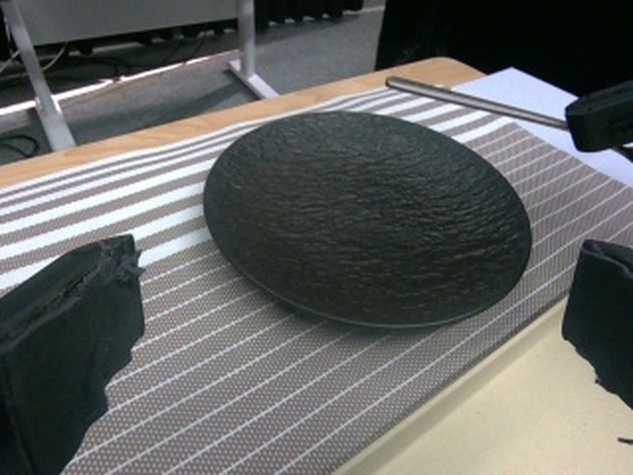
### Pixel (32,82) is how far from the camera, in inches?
About 53.6 in.

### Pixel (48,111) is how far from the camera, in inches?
About 55.9 in.

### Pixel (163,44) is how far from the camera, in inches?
About 77.2 in.

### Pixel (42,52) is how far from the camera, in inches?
About 64.0 in.

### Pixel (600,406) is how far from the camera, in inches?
About 8.3 in.

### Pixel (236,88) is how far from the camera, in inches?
About 68.2 in.

